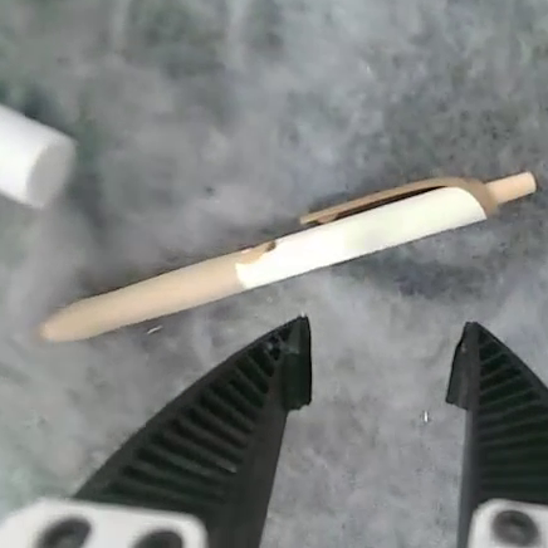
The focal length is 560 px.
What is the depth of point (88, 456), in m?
0.191
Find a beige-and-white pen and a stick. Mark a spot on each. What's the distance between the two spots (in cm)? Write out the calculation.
Beige-and-white pen: pixel (298, 250), depth: about 15.3 cm
Stick: pixel (1, 152), depth: about 14.7 cm
Gap across the image: about 8.0 cm
Depth gap = 15.3 - 14.7 = 0.6 cm
Total distance = sqrt(gap across the image^2 + depth gap^2) = sqrt(8.0^2 + 0.6^2) = 8.0 cm
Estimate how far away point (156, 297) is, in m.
0.162
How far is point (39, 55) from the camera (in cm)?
15.3
